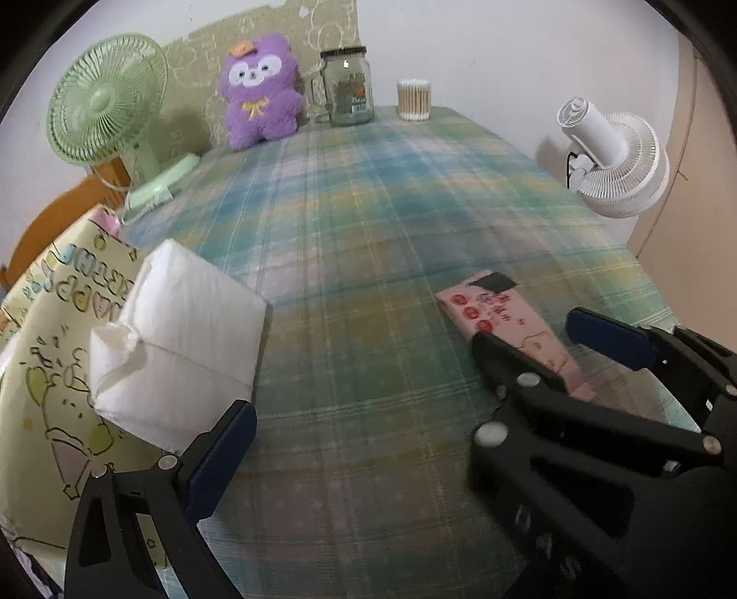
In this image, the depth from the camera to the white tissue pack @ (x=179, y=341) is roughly 91 mm.
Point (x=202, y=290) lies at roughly 111 mm from the camera.
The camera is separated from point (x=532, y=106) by 438 mm.
